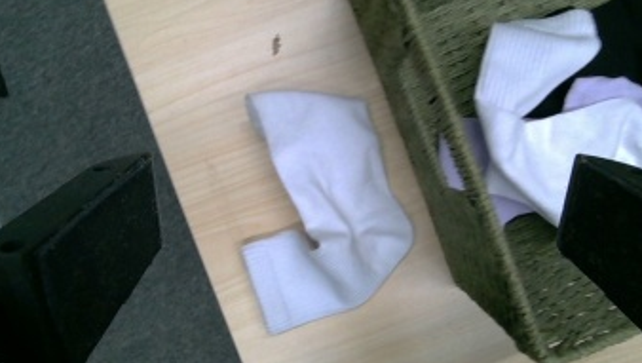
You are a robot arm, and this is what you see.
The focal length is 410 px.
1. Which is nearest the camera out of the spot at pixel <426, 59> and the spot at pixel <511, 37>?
The spot at pixel <426, 59>
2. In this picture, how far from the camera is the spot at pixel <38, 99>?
948mm
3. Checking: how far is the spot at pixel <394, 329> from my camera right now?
323mm
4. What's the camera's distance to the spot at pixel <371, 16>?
265mm
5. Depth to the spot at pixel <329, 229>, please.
310mm
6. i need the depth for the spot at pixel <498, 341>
324mm
